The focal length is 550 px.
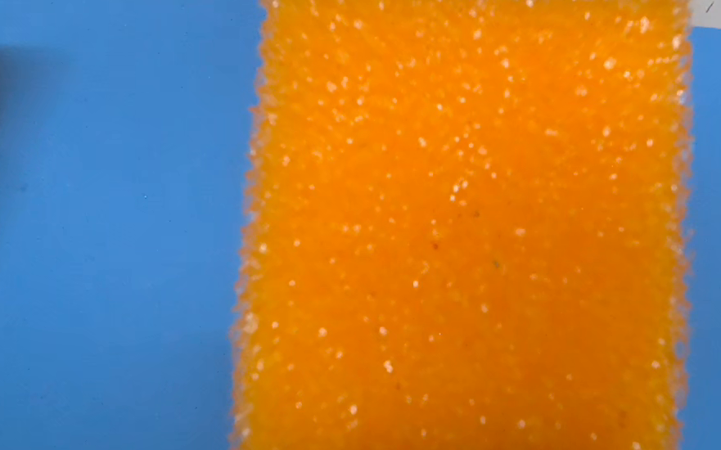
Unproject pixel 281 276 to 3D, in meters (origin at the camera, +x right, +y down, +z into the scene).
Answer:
(-0.011, 0.007, 0.082)

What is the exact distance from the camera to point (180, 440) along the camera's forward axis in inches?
4.72

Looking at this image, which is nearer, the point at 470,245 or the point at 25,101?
the point at 470,245

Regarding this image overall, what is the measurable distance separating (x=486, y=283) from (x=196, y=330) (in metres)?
0.08

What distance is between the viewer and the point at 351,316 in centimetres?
7.9

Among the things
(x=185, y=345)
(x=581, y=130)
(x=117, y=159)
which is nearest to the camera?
(x=581, y=130)

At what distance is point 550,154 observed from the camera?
0.08 m

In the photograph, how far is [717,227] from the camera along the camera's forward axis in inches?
5.32

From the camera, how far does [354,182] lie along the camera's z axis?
0.08m

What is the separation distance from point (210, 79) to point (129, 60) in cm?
2.4

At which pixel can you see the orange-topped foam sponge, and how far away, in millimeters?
(464, 254), 77 millimeters

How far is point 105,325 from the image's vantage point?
0.13m

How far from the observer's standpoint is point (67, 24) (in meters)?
0.18

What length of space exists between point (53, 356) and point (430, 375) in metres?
0.09

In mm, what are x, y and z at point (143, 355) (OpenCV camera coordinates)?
(-45, 26, 129)

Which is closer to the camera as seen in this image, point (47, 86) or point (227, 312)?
point (227, 312)

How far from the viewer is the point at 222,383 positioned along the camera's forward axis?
12.5 cm
